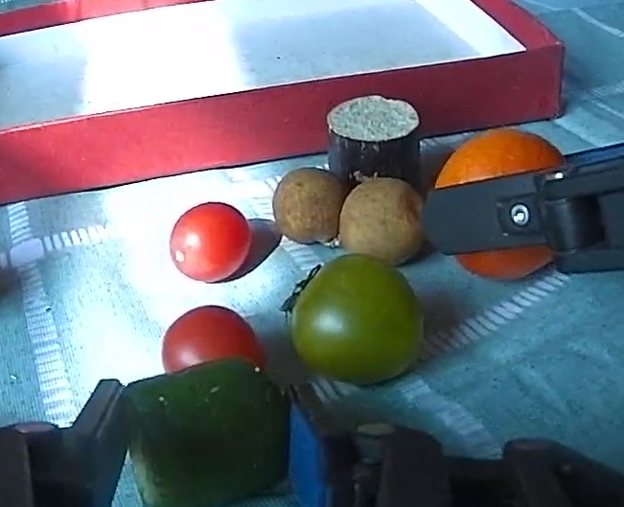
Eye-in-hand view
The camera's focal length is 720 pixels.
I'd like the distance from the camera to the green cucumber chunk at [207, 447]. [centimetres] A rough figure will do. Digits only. 14
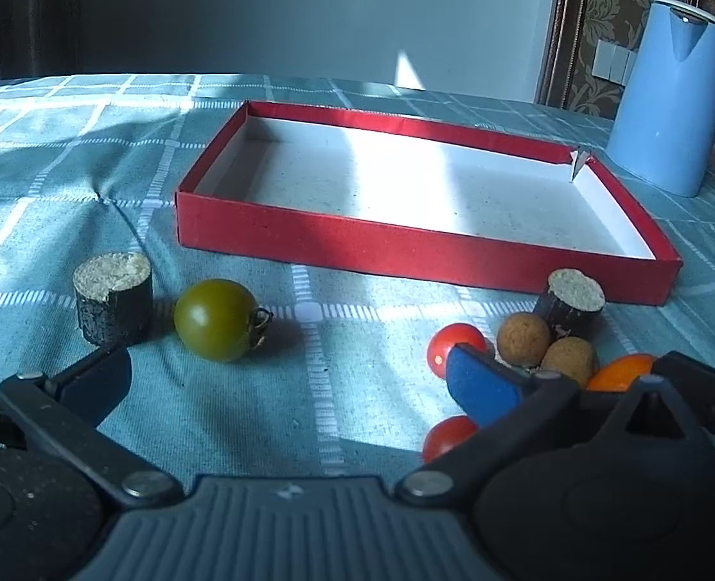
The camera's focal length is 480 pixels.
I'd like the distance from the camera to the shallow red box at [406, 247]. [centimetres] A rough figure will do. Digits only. 25
